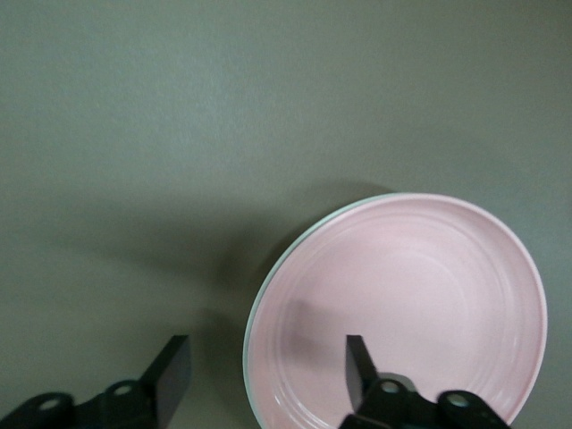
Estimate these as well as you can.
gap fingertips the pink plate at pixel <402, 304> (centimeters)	11
